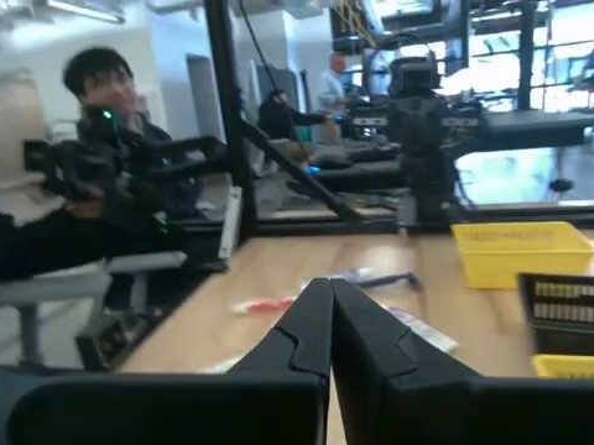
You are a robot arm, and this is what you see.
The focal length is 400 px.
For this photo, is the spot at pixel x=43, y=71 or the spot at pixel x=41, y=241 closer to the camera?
Weighing the spot at pixel x=43, y=71 against the spot at pixel x=41, y=241 for camera distance, the nearer is the spot at pixel x=41, y=241.
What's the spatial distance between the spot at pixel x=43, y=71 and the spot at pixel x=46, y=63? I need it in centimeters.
The direct distance between the spot at pixel x=43, y=71 and the spot at pixel x=46, y=63 works out to 6.9 centimetres.
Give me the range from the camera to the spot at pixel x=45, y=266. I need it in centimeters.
The distance between the lens and the spot at pixel x=45, y=266 is 67.4 centimetres.
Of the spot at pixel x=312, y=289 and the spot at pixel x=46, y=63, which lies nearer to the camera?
Measured from the camera, the closer of the spot at pixel x=312, y=289 and the spot at pixel x=46, y=63 is the spot at pixel x=312, y=289.
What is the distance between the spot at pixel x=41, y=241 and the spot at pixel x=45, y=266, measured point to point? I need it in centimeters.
The vector from the spot at pixel x=41, y=241 to the spot at pixel x=45, y=266 has a length of 4.3 centimetres.
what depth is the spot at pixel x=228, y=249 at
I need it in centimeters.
The camera is separated from the spot at pixel x=228, y=249 by 74.6 centimetres.
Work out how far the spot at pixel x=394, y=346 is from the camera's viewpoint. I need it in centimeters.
The spot at pixel x=394, y=346 sits 6.8 centimetres from the camera.
